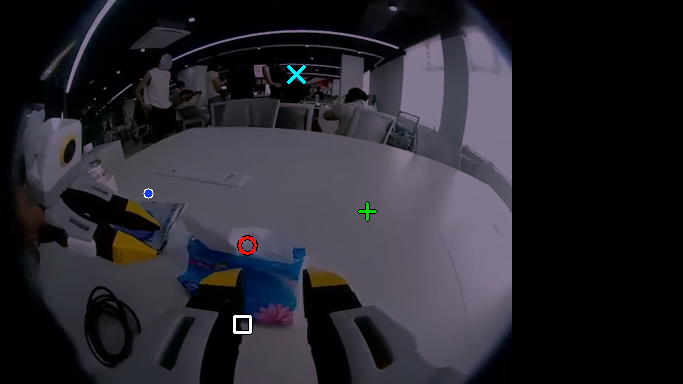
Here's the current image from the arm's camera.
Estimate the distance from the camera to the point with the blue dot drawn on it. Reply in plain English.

The photo places the point with the blue dot drawn on it at a depth of 356 millimeters.

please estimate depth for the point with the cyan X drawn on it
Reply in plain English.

The z-distance from the camera to the point with the cyan X drawn on it is 4504 millimeters.

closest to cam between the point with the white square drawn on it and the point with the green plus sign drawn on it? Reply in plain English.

Between the point with the green plus sign drawn on it and the point with the white square drawn on it, the nearer to the camera turns out to be the point with the white square drawn on it.

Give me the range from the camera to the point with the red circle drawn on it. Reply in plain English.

Measured from the camera, the point with the red circle drawn on it is 153 millimeters away.

